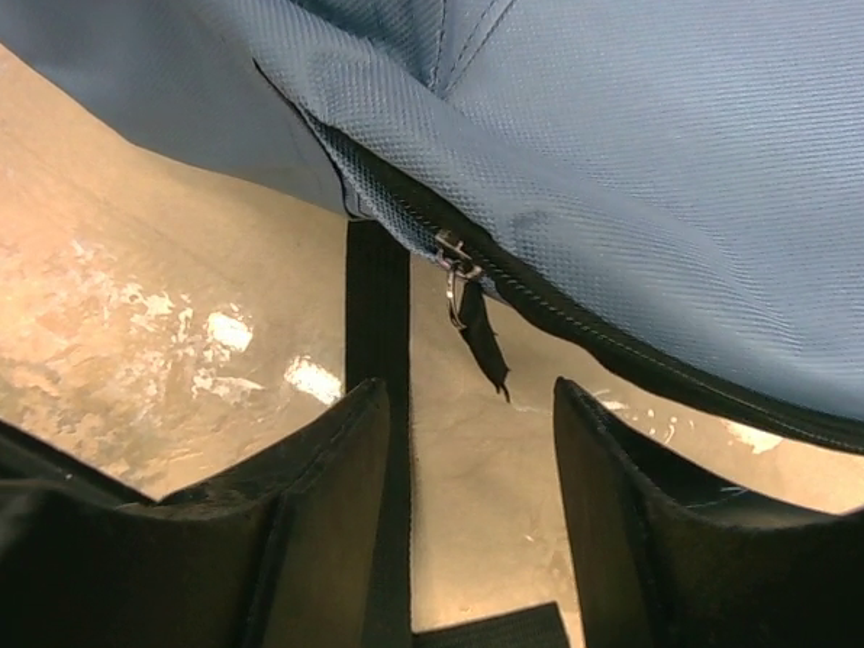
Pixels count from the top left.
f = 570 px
L/R offset to the black zipper at (542, 305) from the tips? [centimetres]

right by 1.3

Side of the black webbing strap at (529, 635) with respect to the end effector: left or right?

right

